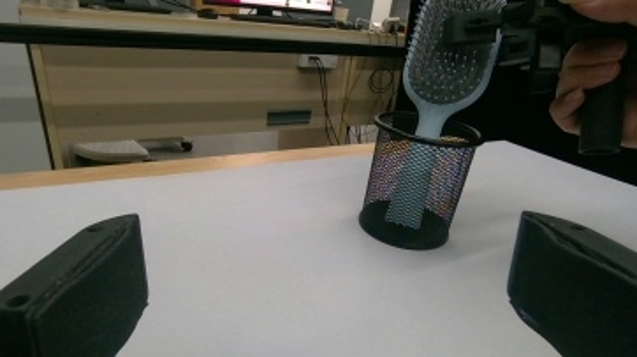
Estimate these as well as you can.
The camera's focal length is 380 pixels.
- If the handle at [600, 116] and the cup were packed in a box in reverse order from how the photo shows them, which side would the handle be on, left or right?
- Left.
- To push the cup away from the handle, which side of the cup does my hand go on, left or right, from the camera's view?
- Right.
